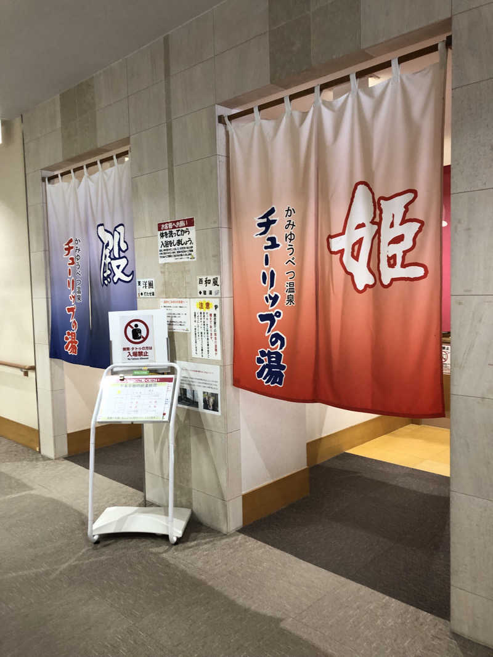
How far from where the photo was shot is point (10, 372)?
5.32 m

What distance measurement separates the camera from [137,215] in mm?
3693

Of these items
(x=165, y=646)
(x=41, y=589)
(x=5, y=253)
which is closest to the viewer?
(x=165, y=646)

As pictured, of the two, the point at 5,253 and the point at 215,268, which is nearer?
the point at 215,268

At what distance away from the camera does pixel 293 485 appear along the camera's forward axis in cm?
371

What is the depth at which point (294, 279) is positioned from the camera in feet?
9.70

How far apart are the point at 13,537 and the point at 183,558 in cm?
117

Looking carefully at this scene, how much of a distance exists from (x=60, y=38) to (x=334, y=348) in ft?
8.69

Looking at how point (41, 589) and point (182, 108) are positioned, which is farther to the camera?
point (182, 108)

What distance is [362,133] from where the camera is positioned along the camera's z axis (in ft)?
8.55

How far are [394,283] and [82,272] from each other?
9.20 ft

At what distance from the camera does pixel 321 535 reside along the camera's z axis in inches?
127

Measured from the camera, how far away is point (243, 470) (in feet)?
11.0

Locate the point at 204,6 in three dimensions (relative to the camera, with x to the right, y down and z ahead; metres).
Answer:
(-0.24, -1.86, 3.03)

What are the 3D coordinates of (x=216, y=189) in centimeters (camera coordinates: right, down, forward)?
(-18, -84, 317)

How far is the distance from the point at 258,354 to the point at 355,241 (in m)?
0.91

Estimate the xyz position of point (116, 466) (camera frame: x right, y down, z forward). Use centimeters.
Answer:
(-115, 122, 462)

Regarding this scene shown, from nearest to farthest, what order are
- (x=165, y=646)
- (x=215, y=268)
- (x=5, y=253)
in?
(x=165, y=646), (x=215, y=268), (x=5, y=253)

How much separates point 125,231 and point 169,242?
0.61 m

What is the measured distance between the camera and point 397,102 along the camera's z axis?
245cm

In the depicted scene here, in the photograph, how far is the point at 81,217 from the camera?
4.30 metres

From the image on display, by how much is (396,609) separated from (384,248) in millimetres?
1722

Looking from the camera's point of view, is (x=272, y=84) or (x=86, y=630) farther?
(x=272, y=84)
